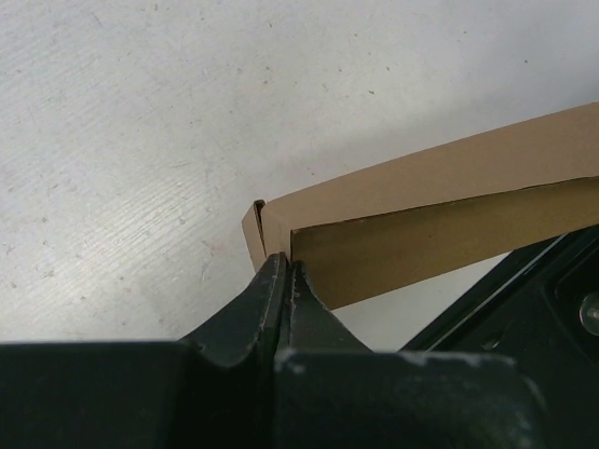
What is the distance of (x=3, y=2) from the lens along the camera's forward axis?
24.5 centimetres

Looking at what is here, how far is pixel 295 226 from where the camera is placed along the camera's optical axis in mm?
153

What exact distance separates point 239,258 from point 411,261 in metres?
0.114

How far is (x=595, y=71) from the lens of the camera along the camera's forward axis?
12.45 inches

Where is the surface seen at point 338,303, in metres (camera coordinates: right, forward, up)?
(0.017, 0.182, -0.034)

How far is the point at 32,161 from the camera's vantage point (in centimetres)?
24.2

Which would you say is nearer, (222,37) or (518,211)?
(518,211)

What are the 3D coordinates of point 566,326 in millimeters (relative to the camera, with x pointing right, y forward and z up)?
(188, 296, -72)

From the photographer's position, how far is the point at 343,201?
169 millimetres

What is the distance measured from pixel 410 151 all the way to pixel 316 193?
134mm

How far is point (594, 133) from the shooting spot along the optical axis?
0.195m

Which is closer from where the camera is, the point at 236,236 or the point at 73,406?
the point at 73,406

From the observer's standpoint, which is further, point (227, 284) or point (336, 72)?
point (336, 72)

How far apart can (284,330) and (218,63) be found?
0.224 meters

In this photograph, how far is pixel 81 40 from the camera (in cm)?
25.2

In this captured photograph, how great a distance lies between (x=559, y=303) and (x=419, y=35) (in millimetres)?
212

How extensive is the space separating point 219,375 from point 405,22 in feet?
0.999

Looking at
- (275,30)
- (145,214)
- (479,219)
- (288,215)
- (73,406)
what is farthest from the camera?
(275,30)

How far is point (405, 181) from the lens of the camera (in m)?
0.179

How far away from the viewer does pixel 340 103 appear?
278mm

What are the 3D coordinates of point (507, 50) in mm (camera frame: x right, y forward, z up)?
(152, 304, 127)

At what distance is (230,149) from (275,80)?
5.4 centimetres

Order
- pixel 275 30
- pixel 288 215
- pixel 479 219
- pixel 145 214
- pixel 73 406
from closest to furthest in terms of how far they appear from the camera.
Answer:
pixel 73 406 < pixel 288 215 < pixel 479 219 < pixel 145 214 < pixel 275 30
